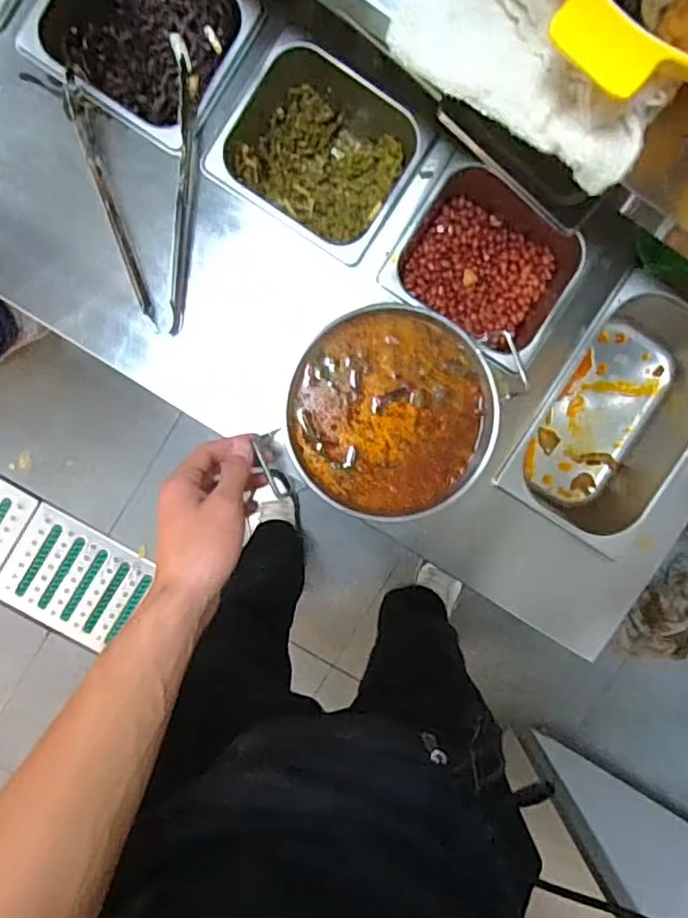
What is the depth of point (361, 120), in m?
0.57
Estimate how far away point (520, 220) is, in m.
0.59
